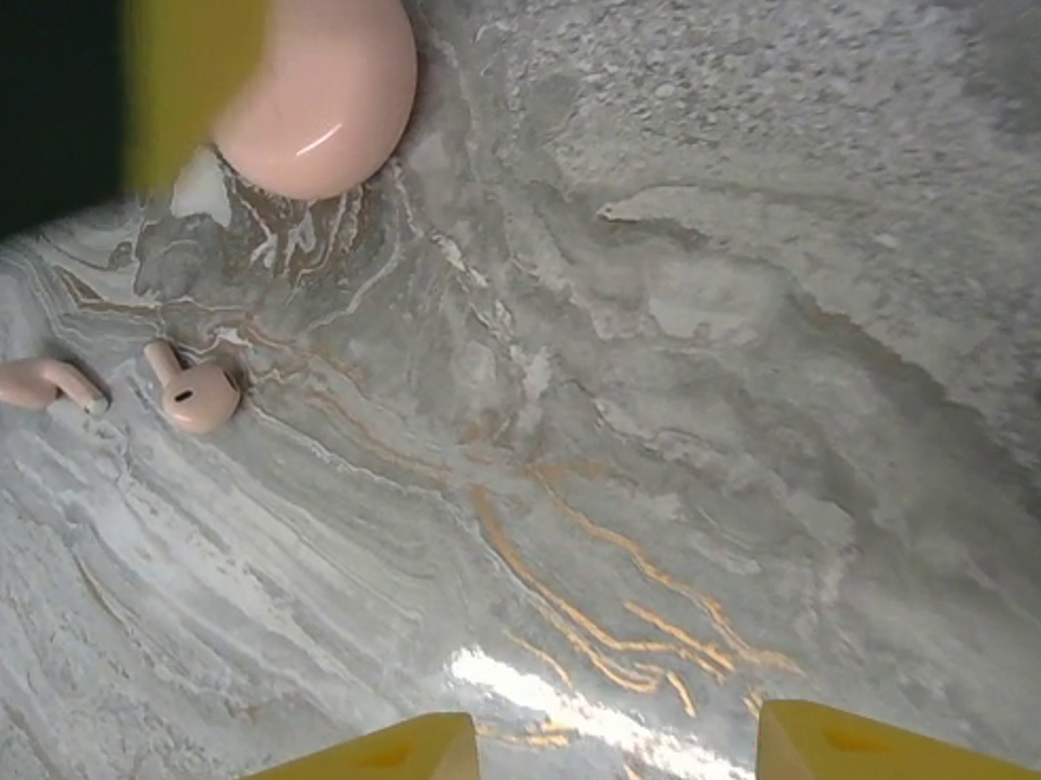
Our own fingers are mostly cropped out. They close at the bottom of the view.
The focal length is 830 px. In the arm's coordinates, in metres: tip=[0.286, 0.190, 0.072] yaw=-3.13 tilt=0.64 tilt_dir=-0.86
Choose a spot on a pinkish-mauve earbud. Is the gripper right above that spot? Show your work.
Pinkish-mauve earbud: at (22, 382)
Going straight down, the gripper lands at: (753, 638)
Offset right in the picture ≈ -0.191 m
Offset up in the picture ≈ 0.051 m
Picture right, in the arm's axes = (cos(yaw), sin(yaw)) = (cos(-3.13), sin(-3.13)) = (-1.000, -0.012)
Picture up, in the arm's axes = (-sin(yaw), cos(yaw)) = (0.012, -1.000)
Move = offset right × picture right + offset up × picture up = -0.191 × (-1.000, -0.012) + 0.051 × (0.012, -1.000) = (0.192, -0.049) m
Goal = tip + move = (0.286, 0.190) + (0.192, -0.049) = (0.478, 0.141) m
Distance to move = √(0.192² + (-0.049)²) = 0.198 m
Lined up (within 0.02 m)? 0.198 ≥ 0.02, so no
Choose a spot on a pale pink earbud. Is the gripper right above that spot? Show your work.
Pale pink earbud: at (202, 397)
Going straight down, the gripper lands at: (753, 638)
Offset right in the picture ≈ -0.125 m
Offset up in the picture ≈ 0.045 m
Picture right, in the arm's axes = (cos(yaw), sin(yaw)) = (cos(-3.13), sin(-3.13)) = (-1.000, -0.012)
Picture up, in the arm's axes = (-sin(yaw), cos(yaw)) = (0.012, -1.000)
Move = offset right × picture right + offset up × picture up = -0.125 × (-1.000, -0.012) + 0.045 × (0.012, -1.000) = (0.126, -0.043) m
Goal = tip + move = (0.286, 0.190) + (0.126, -0.043) = (0.412, 0.147) m
Distance to move = √(0.126² + (-0.043)²) = 0.133 m
Lined up (within 0.02 m)? 0.133 ≥ 0.02, so no
